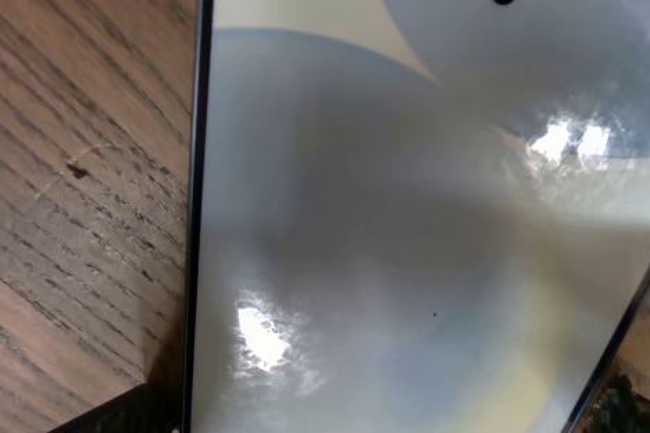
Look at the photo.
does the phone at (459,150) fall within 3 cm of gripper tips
no
